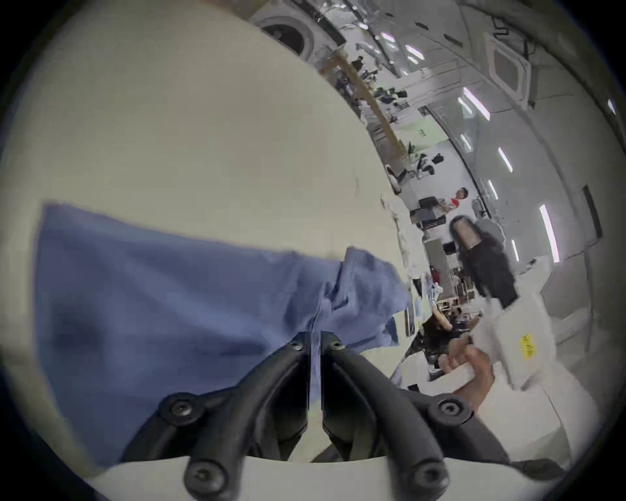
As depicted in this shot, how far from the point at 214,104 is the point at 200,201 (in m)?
0.132

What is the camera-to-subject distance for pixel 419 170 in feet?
10.396

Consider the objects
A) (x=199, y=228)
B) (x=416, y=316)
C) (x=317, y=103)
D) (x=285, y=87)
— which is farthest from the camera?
(x=416, y=316)

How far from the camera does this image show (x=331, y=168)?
34.2 cm

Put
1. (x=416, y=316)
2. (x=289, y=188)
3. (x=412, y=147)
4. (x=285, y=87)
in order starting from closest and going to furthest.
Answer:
(x=289, y=188)
(x=285, y=87)
(x=416, y=316)
(x=412, y=147)

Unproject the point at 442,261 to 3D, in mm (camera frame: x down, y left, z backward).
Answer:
(202, -2400, -2898)

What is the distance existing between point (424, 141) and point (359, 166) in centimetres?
497.8

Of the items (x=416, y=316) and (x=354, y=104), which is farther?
(x=354, y=104)

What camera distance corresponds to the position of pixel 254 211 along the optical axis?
17.0 cm

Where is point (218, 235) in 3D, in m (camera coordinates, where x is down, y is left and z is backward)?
(-0.013, 0.075, -0.136)

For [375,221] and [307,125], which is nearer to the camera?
[307,125]

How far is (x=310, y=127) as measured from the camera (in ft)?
1.062

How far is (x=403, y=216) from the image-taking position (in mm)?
669

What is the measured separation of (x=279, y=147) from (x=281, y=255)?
154 millimetres

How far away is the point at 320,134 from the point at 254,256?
1.077ft

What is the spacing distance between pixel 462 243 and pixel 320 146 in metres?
0.301

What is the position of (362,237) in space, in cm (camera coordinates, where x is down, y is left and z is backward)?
(-2.6, -9.7, -35.9)

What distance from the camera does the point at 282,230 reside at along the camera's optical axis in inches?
7.62

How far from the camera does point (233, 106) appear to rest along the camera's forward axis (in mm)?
171

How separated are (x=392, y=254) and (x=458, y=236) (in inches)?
13.37

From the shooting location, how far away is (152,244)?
91 millimetres

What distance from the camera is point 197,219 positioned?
0.407 feet

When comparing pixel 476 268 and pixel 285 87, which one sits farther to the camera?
pixel 285 87
